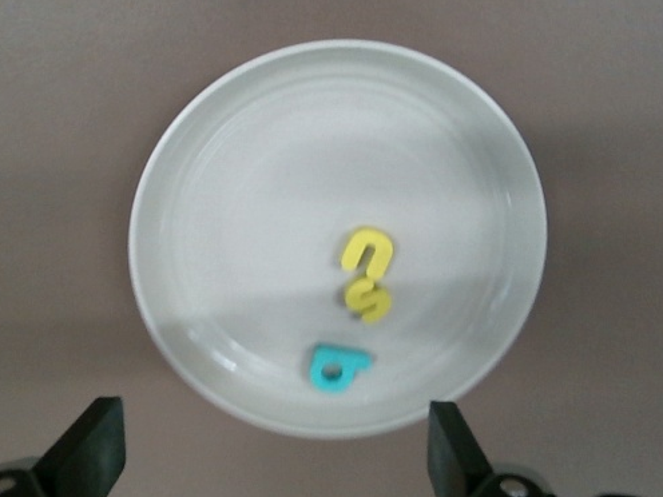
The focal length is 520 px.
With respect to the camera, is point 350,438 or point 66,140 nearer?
point 66,140

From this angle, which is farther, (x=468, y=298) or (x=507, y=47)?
(x=468, y=298)

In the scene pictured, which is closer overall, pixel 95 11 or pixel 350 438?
pixel 95 11

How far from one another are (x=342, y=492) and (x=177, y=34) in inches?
10.86

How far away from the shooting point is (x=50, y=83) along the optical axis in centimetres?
23.4

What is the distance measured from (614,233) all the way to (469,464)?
21.0 cm

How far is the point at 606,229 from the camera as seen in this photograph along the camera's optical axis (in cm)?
27.9

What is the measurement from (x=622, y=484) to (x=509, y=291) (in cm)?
16.8

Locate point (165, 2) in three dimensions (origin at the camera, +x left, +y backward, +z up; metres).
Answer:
(0.076, -0.227, 0.112)

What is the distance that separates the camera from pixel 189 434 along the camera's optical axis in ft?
0.994

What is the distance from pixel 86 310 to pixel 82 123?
3.91 inches

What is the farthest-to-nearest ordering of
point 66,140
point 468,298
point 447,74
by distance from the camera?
1. point 468,298
2. point 66,140
3. point 447,74

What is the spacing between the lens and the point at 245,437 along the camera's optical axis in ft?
1.004

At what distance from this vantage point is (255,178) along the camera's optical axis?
250mm

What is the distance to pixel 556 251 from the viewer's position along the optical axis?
28.1cm

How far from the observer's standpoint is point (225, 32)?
23.3 cm

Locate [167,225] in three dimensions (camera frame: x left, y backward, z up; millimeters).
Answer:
(78, -245, 11)

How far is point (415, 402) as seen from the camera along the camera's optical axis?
285 mm

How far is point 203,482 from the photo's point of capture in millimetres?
315

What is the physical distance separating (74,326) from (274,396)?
4.51 inches

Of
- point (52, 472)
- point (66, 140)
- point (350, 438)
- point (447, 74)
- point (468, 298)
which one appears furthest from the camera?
point (350, 438)

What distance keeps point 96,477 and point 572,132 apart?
25.1cm

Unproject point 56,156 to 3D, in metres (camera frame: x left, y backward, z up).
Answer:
(0.134, -0.246, 0.045)
